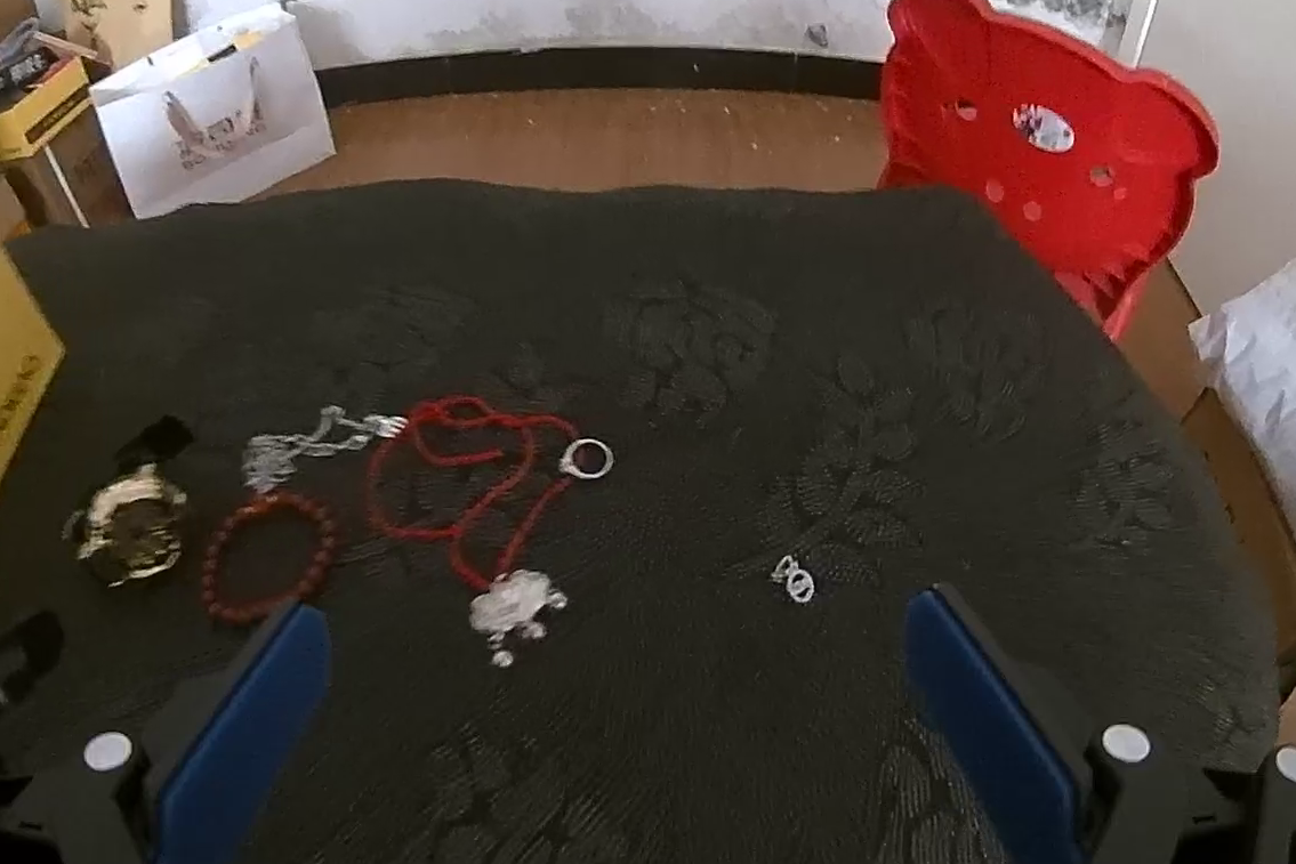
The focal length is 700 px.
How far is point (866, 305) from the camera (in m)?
0.370
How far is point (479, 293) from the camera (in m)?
0.376
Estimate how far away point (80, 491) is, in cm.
29.0
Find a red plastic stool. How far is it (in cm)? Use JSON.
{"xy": [1088, 153], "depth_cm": 47.9}
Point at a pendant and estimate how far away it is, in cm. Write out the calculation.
Position in the image: (512, 606)
Edge pixels: (491, 586), (537, 638)
Size in pixels = √((537 - 491)² + (638 - 586)²) = 69 px
Actual size ≈ 2.6 cm
Distance from the camera = focal length × actual size / size in pixels = 700 × 2.6 / 69 = 26.4 cm
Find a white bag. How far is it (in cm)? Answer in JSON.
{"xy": [214, 116], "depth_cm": 106.9}
